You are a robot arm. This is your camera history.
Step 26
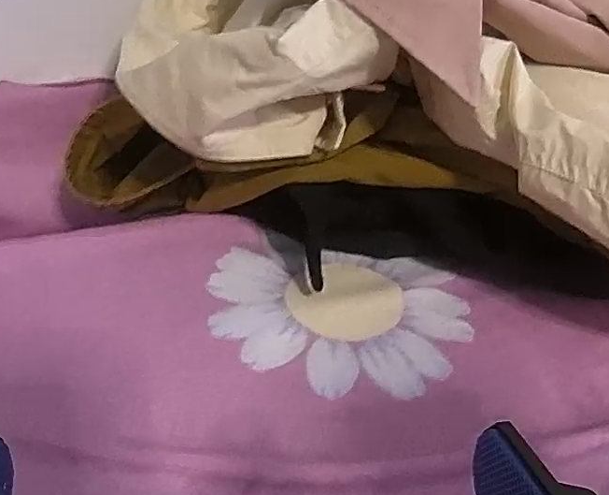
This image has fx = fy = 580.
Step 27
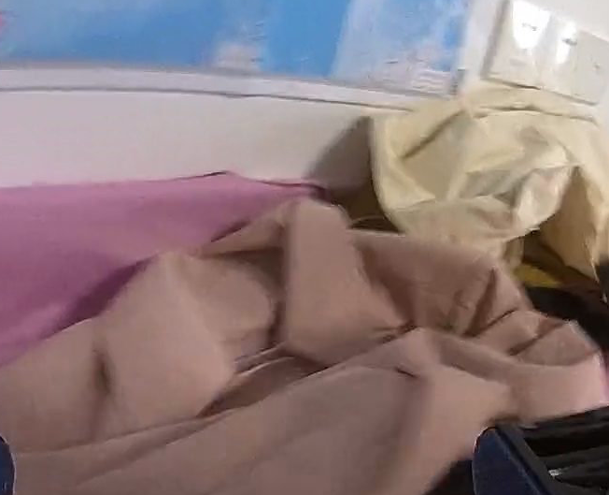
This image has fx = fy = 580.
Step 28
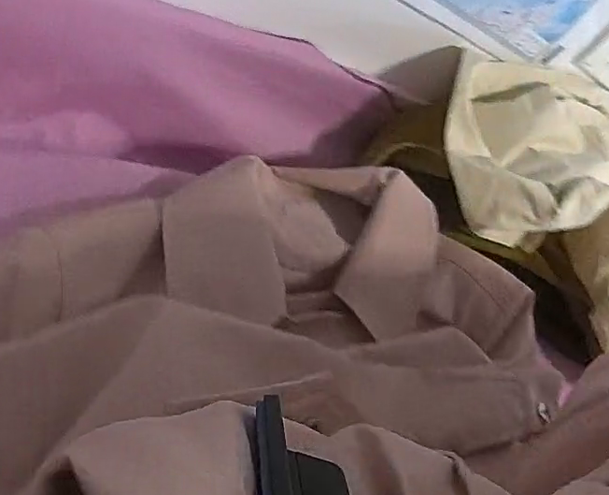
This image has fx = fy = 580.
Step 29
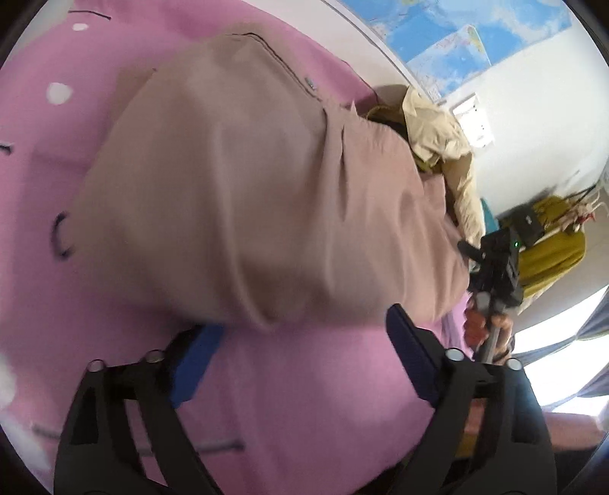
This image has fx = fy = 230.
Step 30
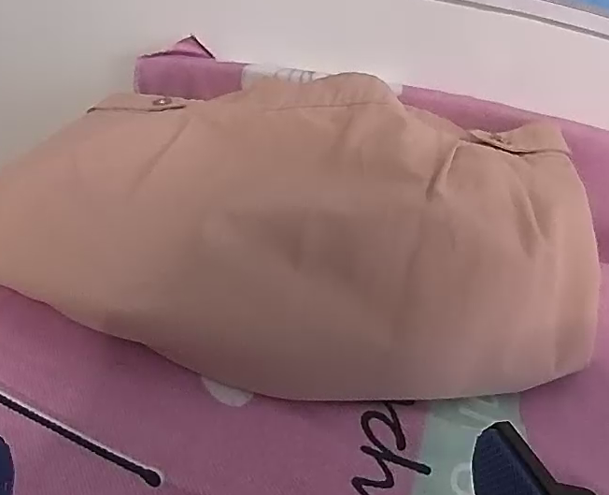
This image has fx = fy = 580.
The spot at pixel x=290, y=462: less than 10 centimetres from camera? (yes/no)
no
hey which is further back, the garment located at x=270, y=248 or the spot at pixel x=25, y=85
the spot at pixel x=25, y=85
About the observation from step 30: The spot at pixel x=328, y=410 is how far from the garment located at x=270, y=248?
8.0 centimetres
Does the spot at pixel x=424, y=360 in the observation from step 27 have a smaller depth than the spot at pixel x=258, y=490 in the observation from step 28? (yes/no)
no
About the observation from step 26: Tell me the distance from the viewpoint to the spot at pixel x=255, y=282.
30.7 centimetres
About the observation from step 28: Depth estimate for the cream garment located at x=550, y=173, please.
42.0 centimetres
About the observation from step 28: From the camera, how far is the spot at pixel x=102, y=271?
26.1 centimetres
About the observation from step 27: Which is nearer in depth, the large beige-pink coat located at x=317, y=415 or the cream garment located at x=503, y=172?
the large beige-pink coat
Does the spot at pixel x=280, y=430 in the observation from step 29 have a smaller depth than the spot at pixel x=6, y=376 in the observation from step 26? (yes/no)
yes
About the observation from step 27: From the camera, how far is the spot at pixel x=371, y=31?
44.2 centimetres
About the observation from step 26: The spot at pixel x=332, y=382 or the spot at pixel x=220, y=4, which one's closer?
the spot at pixel x=332, y=382
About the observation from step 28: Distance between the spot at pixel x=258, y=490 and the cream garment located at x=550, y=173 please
40.1 centimetres
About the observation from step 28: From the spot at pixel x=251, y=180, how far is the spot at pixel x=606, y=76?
41.8 centimetres
